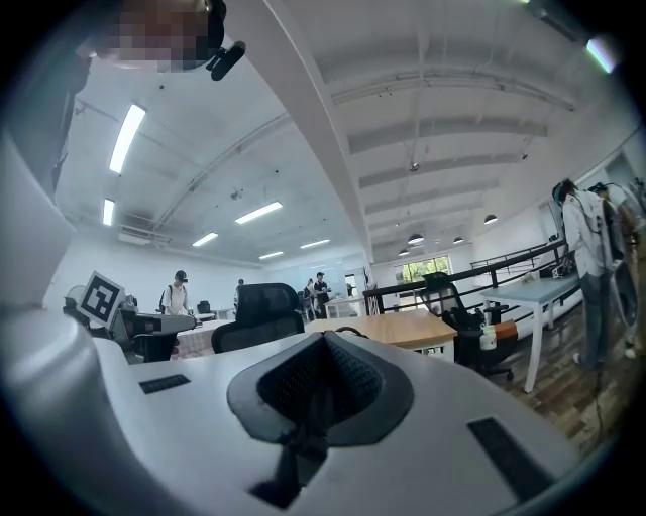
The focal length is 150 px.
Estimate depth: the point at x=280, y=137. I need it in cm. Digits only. 220.5
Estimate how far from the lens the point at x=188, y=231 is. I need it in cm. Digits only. 439.2
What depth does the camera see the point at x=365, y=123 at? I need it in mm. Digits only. 2118
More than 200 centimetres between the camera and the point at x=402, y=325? No.
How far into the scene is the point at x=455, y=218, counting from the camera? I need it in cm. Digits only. 557.0
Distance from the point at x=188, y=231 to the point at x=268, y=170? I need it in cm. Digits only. 406.1
